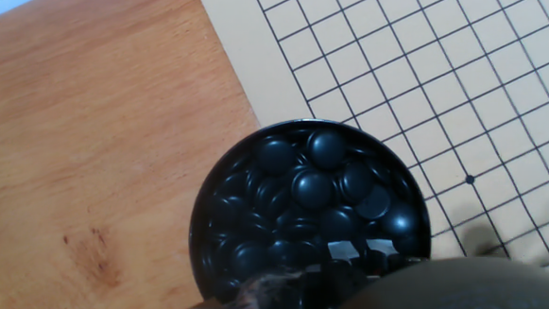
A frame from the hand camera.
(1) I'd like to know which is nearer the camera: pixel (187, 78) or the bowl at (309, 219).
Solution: bowl at (309, 219)
